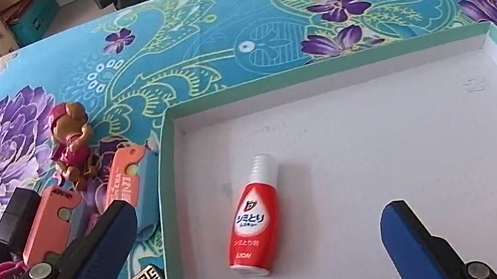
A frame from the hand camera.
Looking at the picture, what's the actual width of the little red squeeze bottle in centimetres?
approximately 2.4 cm

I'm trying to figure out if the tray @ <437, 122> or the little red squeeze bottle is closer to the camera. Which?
the little red squeeze bottle

